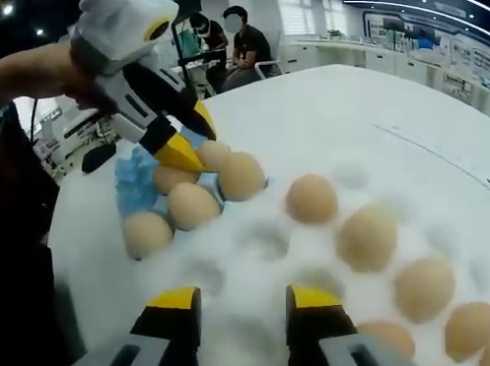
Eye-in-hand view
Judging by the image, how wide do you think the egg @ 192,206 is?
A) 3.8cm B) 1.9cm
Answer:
A
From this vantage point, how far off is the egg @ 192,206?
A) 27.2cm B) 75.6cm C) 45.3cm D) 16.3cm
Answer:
D
